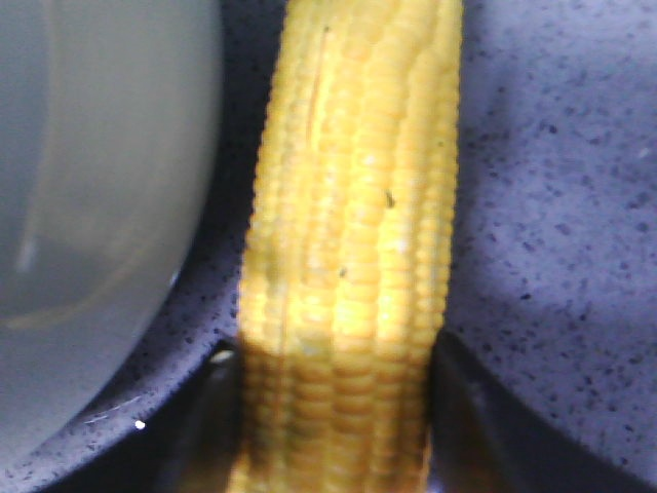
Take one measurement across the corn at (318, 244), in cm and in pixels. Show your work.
Real size ≈ 4.3 cm
Endpoints: (246, 238), (450, 255)
Size in pixels = √((450 - 246)² + (255 - 238)²) = 205 px
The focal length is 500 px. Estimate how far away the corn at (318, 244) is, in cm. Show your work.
Depth = focal length · real size / size in pixels = 500 · 4.3 / 205 = 10.5 cm
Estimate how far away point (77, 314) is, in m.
0.102
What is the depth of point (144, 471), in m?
0.068
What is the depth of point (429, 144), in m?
0.102
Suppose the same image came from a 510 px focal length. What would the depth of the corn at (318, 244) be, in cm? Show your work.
Depth = focal length · real size / size in pixels = 510 · 4.3 / 205 = 10.7 cm
